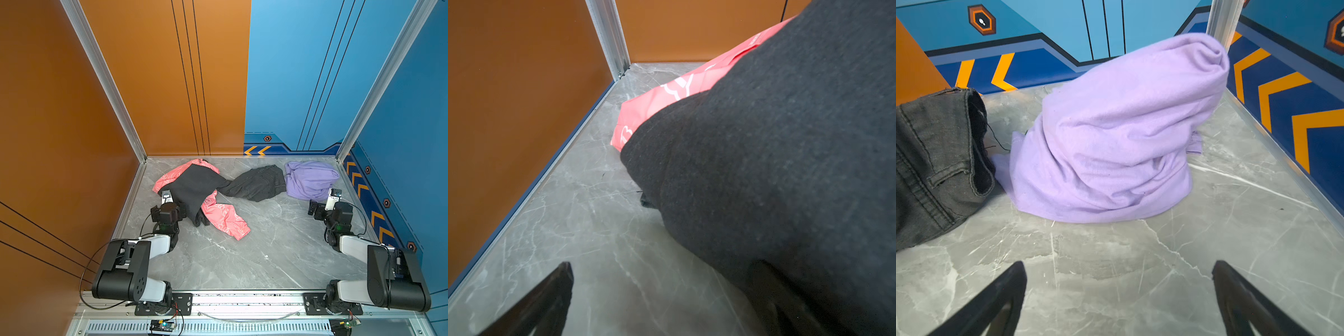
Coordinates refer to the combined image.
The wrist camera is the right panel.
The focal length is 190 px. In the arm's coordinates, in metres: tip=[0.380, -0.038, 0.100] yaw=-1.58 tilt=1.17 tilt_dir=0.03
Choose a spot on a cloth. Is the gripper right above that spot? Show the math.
Cloth: pixel (1112, 131)
Spot straight below the gripper: (1127, 297)
Gap right in the picture ≈ -0.007 m
Gap up in the picture ≈ 0.123 m
Picture right, in the arm's axes = (cos(yaw), sin(yaw)) = (cos(-1.58), sin(-1.58)) = (-0.009, -1.000)
Picture up, in the arm's axes = (-sin(yaw), cos(yaw)) = (1.000, -0.009)
Move = gap right × picture right + gap up × picture up = -0.007 × (-0.009, -1.000) + 0.123 × (1.000, -0.009) = (0.123, 0.006) m
Target = tip + move = (0.380, -0.038) + (0.123, 0.006) = (0.503, -0.032) m
Distance to move = √(0.123² + 0.006²) = 0.123 m
Lined up (within 0.02 m)? 0.123 ≥ 0.02, so no
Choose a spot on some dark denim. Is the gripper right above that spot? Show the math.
Dark denim: pixel (915, 162)
Spot straight below the gripper: (1127, 297)
Gap right in the picture ≈ -0.209 m
Gap up in the picture ≈ 0.103 m
Picture right, in the arm's axes = (cos(yaw), sin(yaw)) = (cos(-1.58), sin(-1.58)) = (-0.009, -1.000)
Picture up, in the arm's axes = (-sin(yaw), cos(yaw)) = (1.000, -0.009)
Move = gap right × picture right + gap up × picture up = -0.209 × (-0.009, -1.000) + 0.103 × (1.000, -0.009) = (0.105, 0.208) m
Target = tip + move = (0.380, -0.038) + (0.105, 0.208) = (0.485, 0.170) m
Distance to move = √(0.105² + 0.208²) = 0.233 m
Lined up (within 0.02 m)? 0.233 ≥ 0.02, so no
